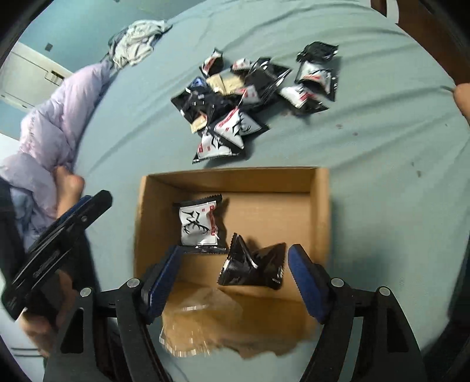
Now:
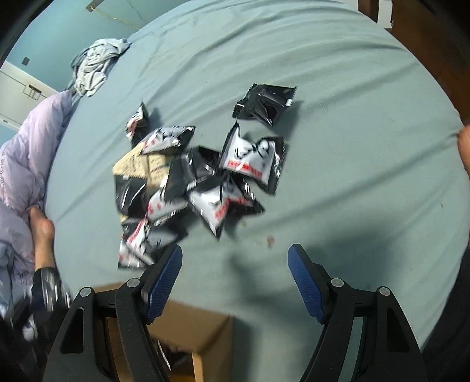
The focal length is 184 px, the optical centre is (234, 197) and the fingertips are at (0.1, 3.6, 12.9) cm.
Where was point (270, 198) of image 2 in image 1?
[331, 103]
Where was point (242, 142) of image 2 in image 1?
[310, 67]
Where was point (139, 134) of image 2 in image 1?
[215, 69]
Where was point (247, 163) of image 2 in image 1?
[317, 76]
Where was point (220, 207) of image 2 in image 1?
[303, 95]
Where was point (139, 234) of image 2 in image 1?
[232, 118]
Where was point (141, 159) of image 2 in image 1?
[218, 83]
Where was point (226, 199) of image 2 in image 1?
[306, 92]
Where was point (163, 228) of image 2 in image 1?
[250, 117]
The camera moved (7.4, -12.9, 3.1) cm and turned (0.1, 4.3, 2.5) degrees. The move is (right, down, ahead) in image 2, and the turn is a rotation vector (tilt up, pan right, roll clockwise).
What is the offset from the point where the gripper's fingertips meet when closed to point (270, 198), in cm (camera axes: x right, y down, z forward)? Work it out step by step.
Match in image 1: (331, 103)
Lens distortion: too large to triangulate
Depth by eye ≈ 16.8 cm
Right of the camera = (x − centre x) × depth ÷ focal length = (270 − 234) × 16.8 ÷ 184 = 3.3 cm
Down from the camera = (y − centre y) × depth ÷ focal length = (198 − 197) × 16.8 ÷ 184 = 0.1 cm
Offset = (right, down, depth) − fingertips = (3.3, 0.1, 16.8) − (0.1, 3.6, 12.9) = (3.2, -3.5, 3.9) cm
Is that point where the fingertips would close? no
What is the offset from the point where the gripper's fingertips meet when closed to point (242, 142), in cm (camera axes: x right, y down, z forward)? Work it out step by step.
Match in image 1: (310, 67)
Lens distortion: too large to triangulate
Depth by eye ≈ 16.6 cm
Right of the camera ≈ 0.7 cm
Down from the camera ≈ -5.2 cm
Offset = (right, down, depth) − fingertips = (0.7, -5.2, 16.6) − (0.1, 3.6, 12.9) = (0.6, -8.8, 3.7) cm
Is that point where the fingertips would close? no
